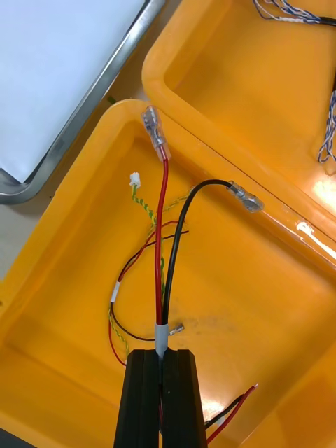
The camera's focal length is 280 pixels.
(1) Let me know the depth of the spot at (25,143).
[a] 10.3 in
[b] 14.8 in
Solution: a
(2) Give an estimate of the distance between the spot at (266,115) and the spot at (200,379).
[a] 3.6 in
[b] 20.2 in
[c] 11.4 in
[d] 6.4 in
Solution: c
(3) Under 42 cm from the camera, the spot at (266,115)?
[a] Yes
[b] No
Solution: a
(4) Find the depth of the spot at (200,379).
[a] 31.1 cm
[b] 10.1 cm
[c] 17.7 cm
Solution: a
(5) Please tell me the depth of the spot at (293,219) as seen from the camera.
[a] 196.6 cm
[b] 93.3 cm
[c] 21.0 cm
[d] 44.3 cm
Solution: c
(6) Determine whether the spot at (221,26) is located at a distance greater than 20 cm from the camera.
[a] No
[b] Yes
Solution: b
